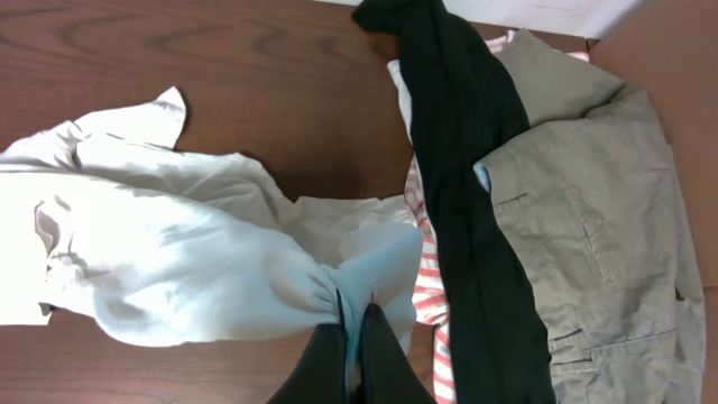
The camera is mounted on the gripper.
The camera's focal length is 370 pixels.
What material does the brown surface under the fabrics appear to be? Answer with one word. Wood
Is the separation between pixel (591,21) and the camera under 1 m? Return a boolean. true
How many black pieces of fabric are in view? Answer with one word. One
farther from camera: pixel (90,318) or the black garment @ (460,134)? the black garment @ (460,134)
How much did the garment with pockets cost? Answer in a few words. Can't tell from the photo
